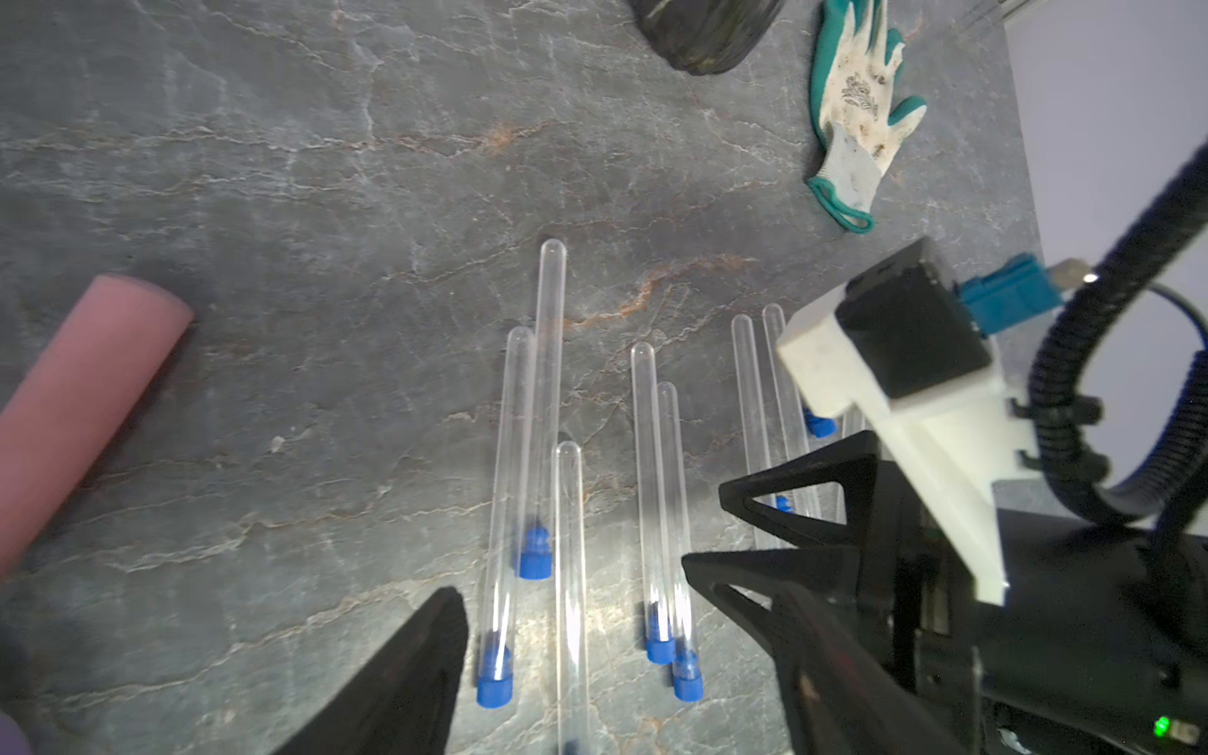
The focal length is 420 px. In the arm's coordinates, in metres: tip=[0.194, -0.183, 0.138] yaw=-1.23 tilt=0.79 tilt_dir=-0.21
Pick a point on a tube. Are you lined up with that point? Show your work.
Tube: pixel (497, 625)
Going straight down, the gripper lands at: (488, 529)
Offset right in the image ≈ 0.006 m
Offset up in the image ≈ -0.040 m
Image right, in the arm's axes = (cos(yaw), sin(yaw)) = (cos(-1.23), sin(-1.23)) = (0.334, -0.942)
Image up, in the arm's axes = (-sin(yaw), cos(yaw)) = (0.942, 0.334)
Move = offset right * image right + offset up * image up = 0.006 * (0.334, -0.942) + (-0.040) * (0.942, 0.334) = (-0.036, -0.019) m
New position = tip + move = (0.194, -0.183) + (-0.036, -0.019) = (0.158, -0.202) m
Distance to move = sqrt((-0.036)^2 + (-0.019)^2) = 0.041 m
Lined up (within 0.02 m)? 0.041 >= 0.02, so no
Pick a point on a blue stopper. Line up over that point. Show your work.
Blue stopper: pixel (538, 554)
Going straight down, the gripper lands at: (488, 529)
Offset right in the image ≈ 0.023 m
Offset up in the image ≈ -0.011 m
Image right, in the arm's axes = (cos(yaw), sin(yaw)) = (cos(-1.23), sin(-1.23)) = (0.334, -0.942)
Image up, in the arm's axes = (-sin(yaw), cos(yaw)) = (0.942, 0.334)
Move = offset right * image right + offset up * image up = 0.023 * (0.334, -0.942) + (-0.011) * (0.942, 0.334) = (-0.003, -0.025) m
New position = tip + move = (0.194, -0.183) + (-0.003, -0.025) = (0.191, -0.208) m
Distance to move = sqrt((-0.003)^2 + (-0.025)^2) = 0.025 m
Lined up before the move (within 0.02 m)? 0.025 >= 0.02, so no
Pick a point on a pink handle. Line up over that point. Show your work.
Pink handle: pixel (115, 339)
Going straight down, the gripper lands at: (488, 529)
Offset right in the image ≈ -0.128 m
Offset up in the image ≈ 0.068 m
Image right, in the arm's axes = (cos(yaw), sin(yaw)) = (cos(-1.23), sin(-1.23)) = (0.334, -0.942)
Image up, in the arm's axes = (-sin(yaw), cos(yaw)) = (0.942, 0.334)
Move = offset right * image right + offset up * image up = -0.128 * (0.334, -0.942) + 0.068 * (0.942, 0.334) = (0.021, 0.143) m
New position = tip + move = (0.194, -0.183) + (0.021, 0.143) = (0.215, -0.040) m
Distance to move = sqrt(0.021^2 + 0.143^2) = 0.145 m
Lined up before the move (within 0.02 m)? 0.145 >= 0.02, so no
